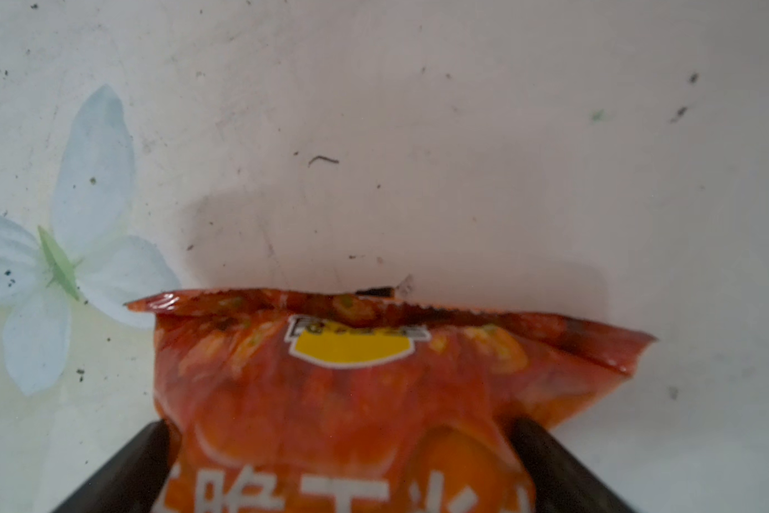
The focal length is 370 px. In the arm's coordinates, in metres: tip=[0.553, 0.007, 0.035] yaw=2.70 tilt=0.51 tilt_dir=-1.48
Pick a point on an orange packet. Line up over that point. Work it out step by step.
Orange packet: at (354, 384)
Going straight down, the gripper lands at: (355, 403)
Offset right in the image: about 0.009 m
Offset up in the image: about 0.024 m
Image right, in the arm's axes = (cos(yaw), sin(yaw)) = (cos(2.70), sin(2.70)) = (-0.904, 0.427)
Image up, in the arm's axes = (-sin(yaw), cos(yaw)) = (-0.427, -0.904)
Move = offset right * image right + offset up * image up = 0.009 * (-0.904, 0.427) + 0.024 * (-0.427, -0.904) = (-0.018, -0.018) m
Goal = tip + move = (0.553, 0.007) + (-0.018, -0.018) = (0.535, -0.011) m
Length of the move = sqrt((-0.018)^2 + (-0.018)^2) = 0.025 m
Lined up to begin with (within 0.02 m)? 0.025 >= 0.02, so no
